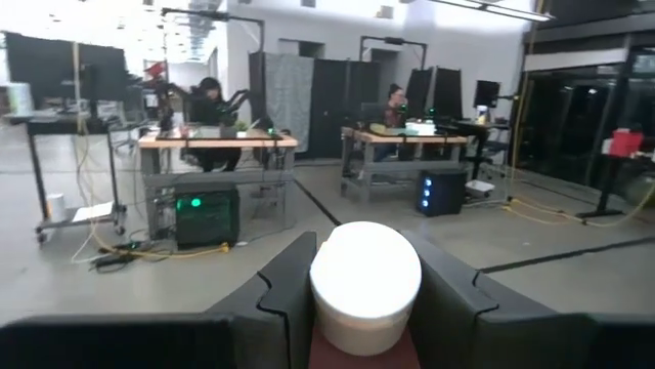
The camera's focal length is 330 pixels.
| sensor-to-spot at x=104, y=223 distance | 2.92m. |
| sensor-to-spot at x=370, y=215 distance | 3.49m. |
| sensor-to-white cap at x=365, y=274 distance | 0.08m. |
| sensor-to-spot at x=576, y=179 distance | 4.51m. |
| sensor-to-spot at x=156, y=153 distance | 2.64m. |
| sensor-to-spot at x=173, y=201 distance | 2.61m. |
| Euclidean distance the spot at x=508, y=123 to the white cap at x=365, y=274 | 4.53m. |
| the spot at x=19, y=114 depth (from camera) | 2.27m. |
